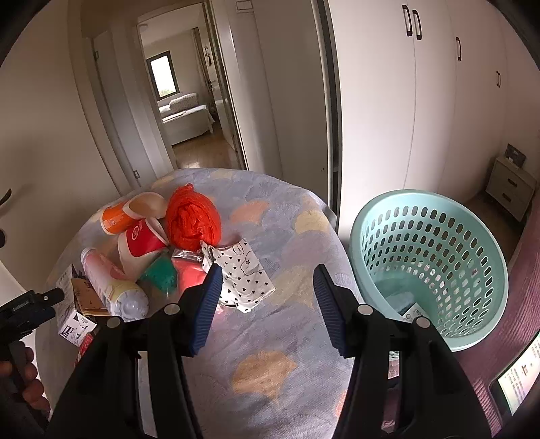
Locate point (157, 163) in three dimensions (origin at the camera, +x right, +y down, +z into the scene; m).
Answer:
(-1.268, -0.628, 2.050)

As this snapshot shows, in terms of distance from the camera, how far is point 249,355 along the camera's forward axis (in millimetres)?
152

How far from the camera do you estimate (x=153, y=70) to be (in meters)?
3.377

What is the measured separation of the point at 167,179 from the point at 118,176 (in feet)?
3.138

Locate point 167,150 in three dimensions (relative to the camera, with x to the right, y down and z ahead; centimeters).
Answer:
(-117.5, -78.7, 210.0)

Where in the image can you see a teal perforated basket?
[435, 257]

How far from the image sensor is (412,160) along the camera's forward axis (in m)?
0.657

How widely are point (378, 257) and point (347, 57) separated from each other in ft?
1.530

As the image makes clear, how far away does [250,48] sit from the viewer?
73.4cm

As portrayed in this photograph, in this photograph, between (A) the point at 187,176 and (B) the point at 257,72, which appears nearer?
(A) the point at 187,176

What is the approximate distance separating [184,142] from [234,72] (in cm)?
299.8

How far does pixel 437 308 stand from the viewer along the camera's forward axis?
294 mm

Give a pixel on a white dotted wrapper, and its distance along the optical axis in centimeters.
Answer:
[243,274], 21.5 centimeters

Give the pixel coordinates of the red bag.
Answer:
(192,216)

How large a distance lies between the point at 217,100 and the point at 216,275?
9.964ft

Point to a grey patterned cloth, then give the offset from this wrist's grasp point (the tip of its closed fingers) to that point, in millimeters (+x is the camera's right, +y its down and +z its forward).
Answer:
(270, 338), offset (0, 68, 33)

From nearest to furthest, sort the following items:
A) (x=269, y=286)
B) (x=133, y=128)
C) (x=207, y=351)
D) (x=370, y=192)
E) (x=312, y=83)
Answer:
(x=207, y=351), (x=269, y=286), (x=312, y=83), (x=370, y=192), (x=133, y=128)

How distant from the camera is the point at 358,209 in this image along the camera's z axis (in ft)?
2.283

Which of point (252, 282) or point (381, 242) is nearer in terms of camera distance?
point (252, 282)

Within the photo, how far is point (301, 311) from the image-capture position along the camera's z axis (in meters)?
0.176

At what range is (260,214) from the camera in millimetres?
282
